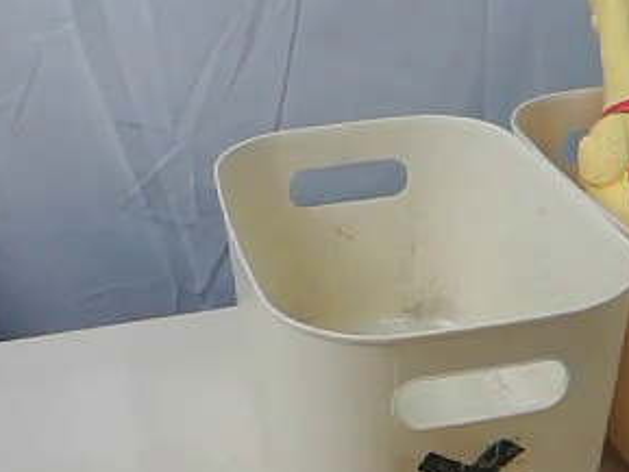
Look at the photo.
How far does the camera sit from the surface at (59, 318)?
92cm.
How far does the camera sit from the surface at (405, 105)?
87cm.
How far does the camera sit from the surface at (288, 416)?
49cm.
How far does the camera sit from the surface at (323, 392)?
46cm.
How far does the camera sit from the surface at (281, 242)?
67cm.
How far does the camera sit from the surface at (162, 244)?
89cm.
